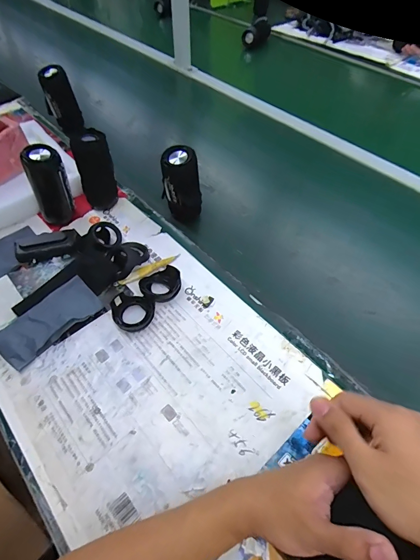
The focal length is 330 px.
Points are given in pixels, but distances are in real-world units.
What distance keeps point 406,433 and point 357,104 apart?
4.876ft

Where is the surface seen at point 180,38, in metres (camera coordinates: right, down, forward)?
(-0.101, -0.816, 1.108)

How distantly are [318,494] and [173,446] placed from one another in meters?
0.193

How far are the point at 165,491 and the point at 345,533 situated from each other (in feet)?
0.705

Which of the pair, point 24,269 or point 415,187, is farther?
point 415,187

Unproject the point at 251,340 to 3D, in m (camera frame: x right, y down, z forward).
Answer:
(0.064, 0.094, 0.508)

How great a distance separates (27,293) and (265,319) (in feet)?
1.329

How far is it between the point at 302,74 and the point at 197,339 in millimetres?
1335

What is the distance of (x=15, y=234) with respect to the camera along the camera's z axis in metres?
0.619

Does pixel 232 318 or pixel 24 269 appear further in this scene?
pixel 24 269

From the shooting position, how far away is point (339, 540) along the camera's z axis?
0.256m

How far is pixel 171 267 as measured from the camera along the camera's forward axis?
570 millimetres

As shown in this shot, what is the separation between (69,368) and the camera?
0.482 m

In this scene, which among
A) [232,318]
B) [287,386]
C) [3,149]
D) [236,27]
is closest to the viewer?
[287,386]

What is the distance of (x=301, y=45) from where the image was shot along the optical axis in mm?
1317

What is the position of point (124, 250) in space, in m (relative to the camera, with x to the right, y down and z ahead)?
(-0.149, -0.051, 0.574)

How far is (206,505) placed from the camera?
327 mm

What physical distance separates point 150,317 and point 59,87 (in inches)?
26.86

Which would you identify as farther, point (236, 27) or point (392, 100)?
point (236, 27)

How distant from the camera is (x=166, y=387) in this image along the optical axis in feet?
1.527

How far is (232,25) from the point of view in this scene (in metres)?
1.463

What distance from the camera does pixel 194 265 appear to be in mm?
593

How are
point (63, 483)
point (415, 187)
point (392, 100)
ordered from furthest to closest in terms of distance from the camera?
1. point (392, 100)
2. point (415, 187)
3. point (63, 483)
